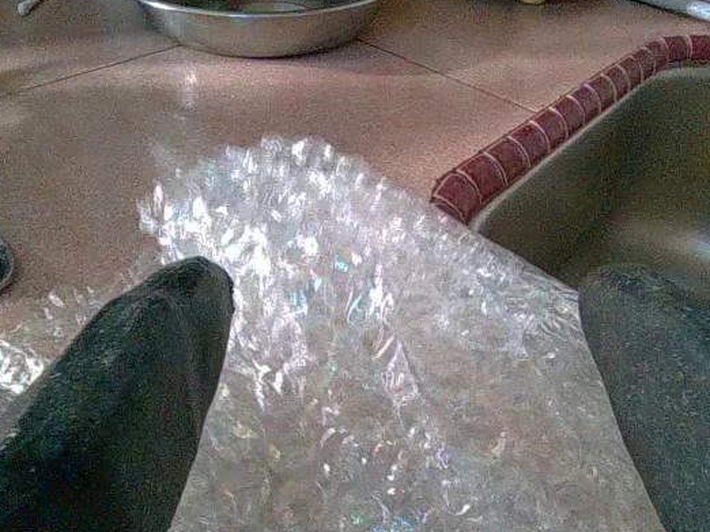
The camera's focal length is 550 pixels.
Of the two, point (261, 483) and point (429, 155), which one is farther back?
point (429, 155)
Determine whether point (305, 357) is located at a distance greater than 2.7 in from the camera. Yes or no?
yes
Please compare point (408, 129) and point (89, 29) and say which is nearer to the camera.
point (408, 129)
Camera-to-point (478, 444) range?
3.9 in
If you stretched a string from point (408, 129) straight to point (305, 357), how long would it be?
6.4 in
Point (246, 95) is how far from the camera?
10.5 in
How much is the distance from point (261, 483) to point (478, 444)?
1.5 in
